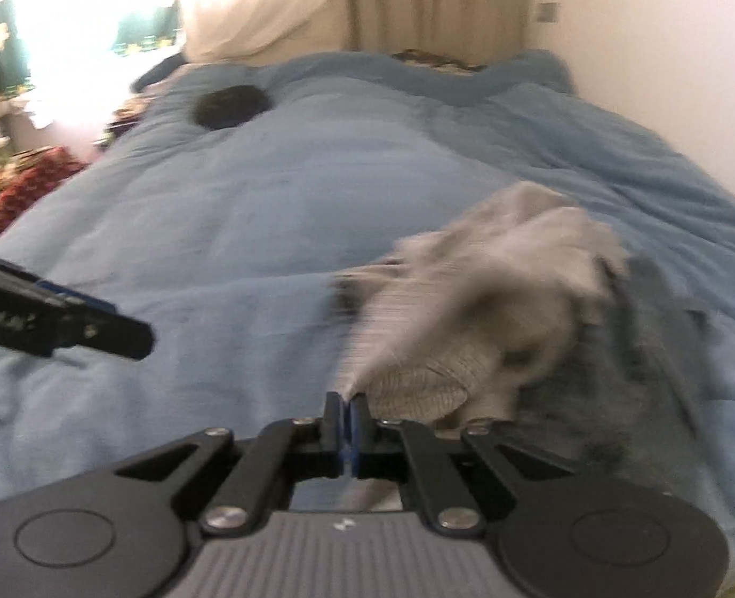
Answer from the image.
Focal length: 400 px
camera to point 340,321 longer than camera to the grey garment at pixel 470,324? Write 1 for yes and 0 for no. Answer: 1
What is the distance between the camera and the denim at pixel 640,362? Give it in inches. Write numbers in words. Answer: Nine inches.
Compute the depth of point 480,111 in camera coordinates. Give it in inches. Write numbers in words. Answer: Forty-seven inches.
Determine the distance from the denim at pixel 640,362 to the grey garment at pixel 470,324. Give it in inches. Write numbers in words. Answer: Six inches.
